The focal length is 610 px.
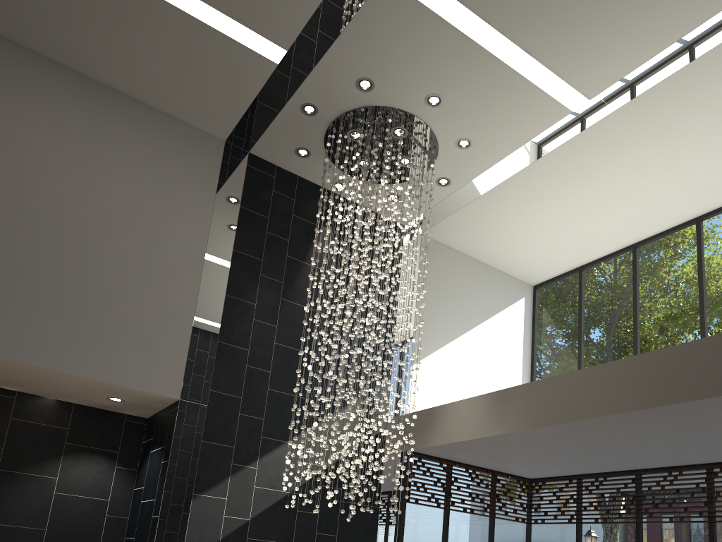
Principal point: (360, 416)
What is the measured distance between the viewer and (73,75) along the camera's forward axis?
6.22m

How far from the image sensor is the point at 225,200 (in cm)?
696

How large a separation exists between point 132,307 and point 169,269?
602 millimetres

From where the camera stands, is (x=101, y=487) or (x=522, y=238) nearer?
(x=101, y=487)

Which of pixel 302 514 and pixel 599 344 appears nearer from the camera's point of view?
pixel 302 514

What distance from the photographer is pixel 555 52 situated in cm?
547

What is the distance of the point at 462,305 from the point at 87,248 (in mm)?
5030

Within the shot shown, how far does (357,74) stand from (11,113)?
335cm

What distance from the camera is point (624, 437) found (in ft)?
19.8

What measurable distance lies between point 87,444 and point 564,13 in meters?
6.37

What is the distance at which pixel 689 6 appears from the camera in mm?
4931

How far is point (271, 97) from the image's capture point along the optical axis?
6336 mm

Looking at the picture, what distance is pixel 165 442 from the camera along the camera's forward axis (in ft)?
21.1

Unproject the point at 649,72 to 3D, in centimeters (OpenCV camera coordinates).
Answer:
(265, -316, 558)

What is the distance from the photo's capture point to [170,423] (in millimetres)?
6429

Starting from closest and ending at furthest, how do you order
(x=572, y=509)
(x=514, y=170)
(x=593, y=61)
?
1. (x=593, y=61)
2. (x=514, y=170)
3. (x=572, y=509)

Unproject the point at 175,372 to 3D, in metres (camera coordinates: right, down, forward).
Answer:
(-1.93, -0.46, 6.34)

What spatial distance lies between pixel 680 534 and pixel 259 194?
20.6 feet

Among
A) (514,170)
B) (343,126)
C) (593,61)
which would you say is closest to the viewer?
(593,61)

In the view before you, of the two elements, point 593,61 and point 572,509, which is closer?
point 593,61

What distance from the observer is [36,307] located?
5.70 m

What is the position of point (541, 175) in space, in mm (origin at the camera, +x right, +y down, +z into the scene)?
(2110, -2830, 7122)

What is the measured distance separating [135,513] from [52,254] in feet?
9.44
